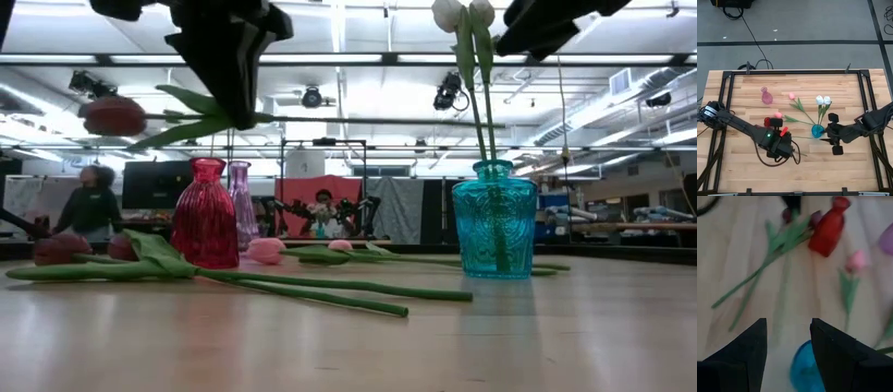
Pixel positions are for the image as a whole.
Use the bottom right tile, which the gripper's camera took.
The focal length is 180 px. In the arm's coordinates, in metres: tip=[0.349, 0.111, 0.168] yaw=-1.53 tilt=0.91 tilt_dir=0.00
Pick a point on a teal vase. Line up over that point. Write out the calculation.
Teal vase: at (807, 370)
Going straight down, the gripper lands at: (775, 370)
Gap right in the image ≈ 0.032 m
Gap up in the image ≈ -0.010 m
Image right, in the arm's axes = (cos(yaw), sin(yaw)) = (cos(-1.53), sin(-1.53)) = (0.041, -0.999)
Image up, in the arm's axes = (-sin(yaw), cos(yaw)) = (0.999, 0.041)
Move = gap right · image right + gap up · image up = 0.032 · (0.041, -0.999) + (-0.010) · (0.999, 0.041) = (-0.009, -0.032) m
Goal = tip + move = (0.349, 0.111) + (-0.009, -0.032) = (0.340, 0.079) m
Distance to move = √((-0.009)² + (-0.032)²) = 0.033 m
Lined up already (within 0.02 m)? 0.033 ≥ 0.02, so no
